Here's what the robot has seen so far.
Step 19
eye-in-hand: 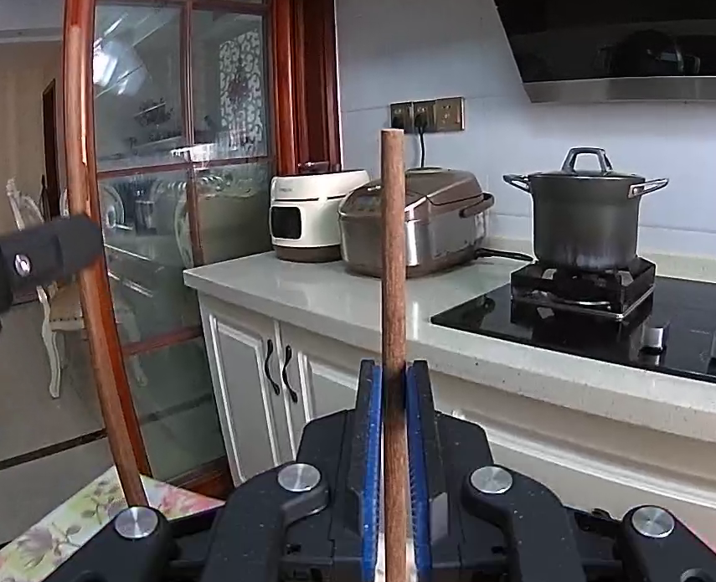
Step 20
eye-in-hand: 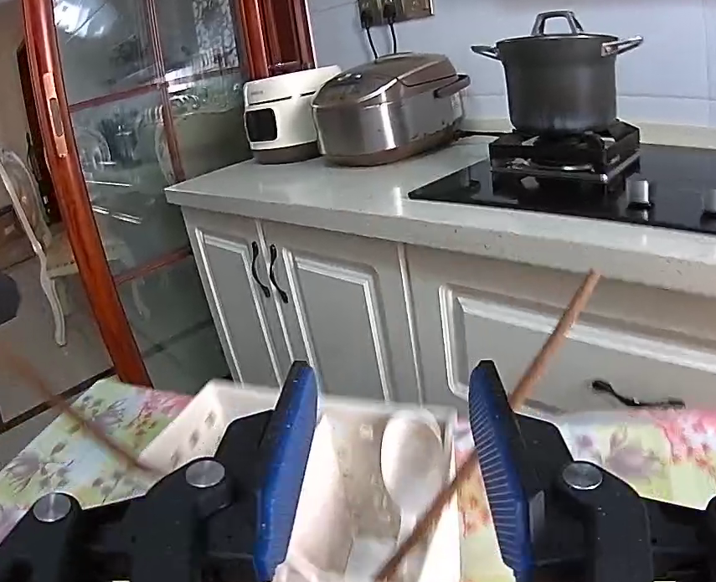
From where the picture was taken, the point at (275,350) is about 123 centimeters away.
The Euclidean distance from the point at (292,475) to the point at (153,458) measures 19 centimeters.
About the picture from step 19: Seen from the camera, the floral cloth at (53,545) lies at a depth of 44 centimeters.
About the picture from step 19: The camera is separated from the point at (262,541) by 7 centimeters.
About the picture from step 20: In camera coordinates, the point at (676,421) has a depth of 38 centimeters.
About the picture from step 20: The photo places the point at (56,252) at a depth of 235 centimeters.
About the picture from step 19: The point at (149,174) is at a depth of 137 centimeters.
